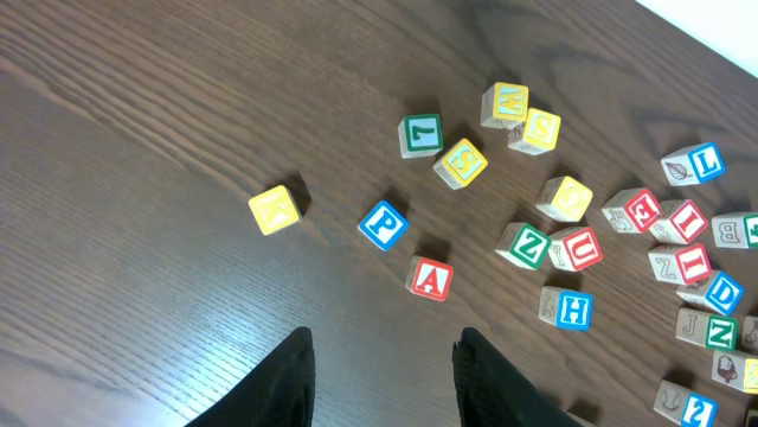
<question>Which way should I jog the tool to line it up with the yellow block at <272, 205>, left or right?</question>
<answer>Left</answer>
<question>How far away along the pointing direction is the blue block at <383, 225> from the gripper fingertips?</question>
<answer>7.9 inches</answer>
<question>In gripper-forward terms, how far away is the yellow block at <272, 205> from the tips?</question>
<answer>7.9 inches</answer>
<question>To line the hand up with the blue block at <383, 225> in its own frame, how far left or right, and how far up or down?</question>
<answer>0.1 inches right, 2.8 inches down</answer>
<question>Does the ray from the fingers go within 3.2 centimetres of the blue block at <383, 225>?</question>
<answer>No</answer>
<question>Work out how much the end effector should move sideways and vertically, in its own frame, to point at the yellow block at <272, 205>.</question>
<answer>3.3 inches left, 2.1 inches down</answer>
